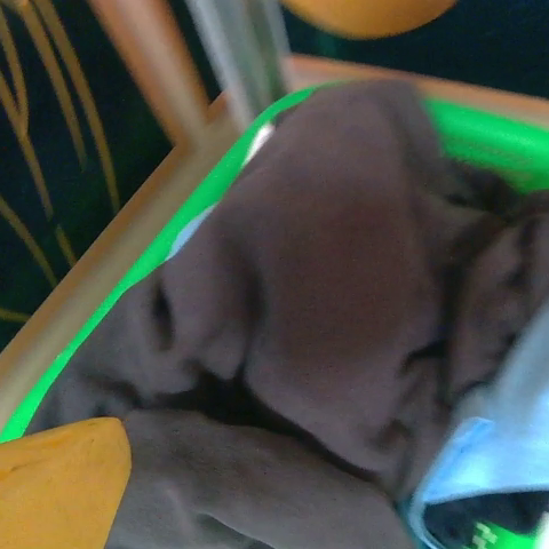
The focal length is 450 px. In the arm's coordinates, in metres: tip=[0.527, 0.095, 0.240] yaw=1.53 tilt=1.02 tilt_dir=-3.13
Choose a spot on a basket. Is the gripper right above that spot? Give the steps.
Basket: at (528, 149)
Where the gripper would land: (367, 495)
Offset right in the picture ≈ 0.114 m
Offset up in the picture ≈ 0.219 m
Picture right, in the arm's axes = (cos(yaw), sin(yaw)) = (cos(1.53), sin(1.53)) = (0.041, 0.999)
Picture up, in the arm's axes = (-sin(yaw), cos(yaw)) = (-0.999, 0.041)
Move = offset right · picture right + offset up · picture up = 0.114 · (0.041, 0.999) + 0.219 · (-0.999, 0.041) = (-0.214, 0.123) m
Goal = tip + move = (0.527, 0.095) + (-0.214, 0.123) = (0.313, 0.218) m
Length of the move = √((-0.214)² + 0.123²) = 0.247 m
Lined up (within 0.02 m)? 0.247 ≥ 0.02, so no
